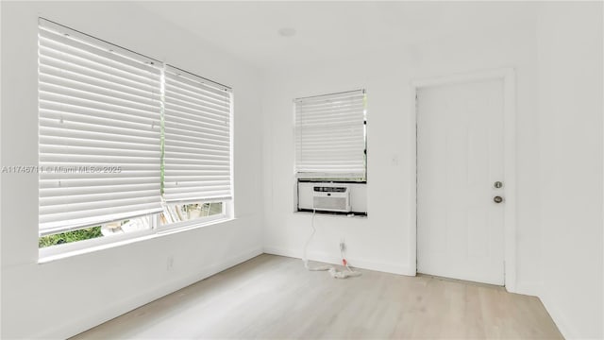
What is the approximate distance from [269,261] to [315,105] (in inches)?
82.7

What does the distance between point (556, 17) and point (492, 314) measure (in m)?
2.35

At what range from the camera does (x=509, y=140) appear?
2.95m

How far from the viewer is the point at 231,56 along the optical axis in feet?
12.3

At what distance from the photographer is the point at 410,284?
312cm

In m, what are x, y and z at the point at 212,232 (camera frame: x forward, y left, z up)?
(3.42, 0.99, -0.70)

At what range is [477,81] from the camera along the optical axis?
124 inches

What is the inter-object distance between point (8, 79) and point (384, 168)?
10.7ft

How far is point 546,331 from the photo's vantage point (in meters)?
2.21

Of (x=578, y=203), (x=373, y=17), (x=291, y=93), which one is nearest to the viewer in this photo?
(x=578, y=203)

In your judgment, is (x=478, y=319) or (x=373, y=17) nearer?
(x=478, y=319)

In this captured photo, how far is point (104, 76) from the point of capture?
2.40 meters

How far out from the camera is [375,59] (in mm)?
3598

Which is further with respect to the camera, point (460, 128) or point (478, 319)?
point (460, 128)

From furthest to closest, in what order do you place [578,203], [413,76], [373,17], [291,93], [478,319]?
1. [291,93]
2. [413,76]
3. [373,17]
4. [478,319]
5. [578,203]

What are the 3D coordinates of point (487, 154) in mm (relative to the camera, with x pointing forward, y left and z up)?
(3125, -1881, 158)

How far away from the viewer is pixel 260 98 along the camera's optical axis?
428 centimetres

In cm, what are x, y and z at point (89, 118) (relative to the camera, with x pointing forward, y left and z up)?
(228, 158, 38)

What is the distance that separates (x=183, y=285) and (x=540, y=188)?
3.49m

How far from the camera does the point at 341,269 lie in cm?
359

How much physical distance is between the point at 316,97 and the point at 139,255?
8.78ft

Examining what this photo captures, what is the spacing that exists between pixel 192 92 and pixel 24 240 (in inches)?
75.5

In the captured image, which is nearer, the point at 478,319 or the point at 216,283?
the point at 478,319
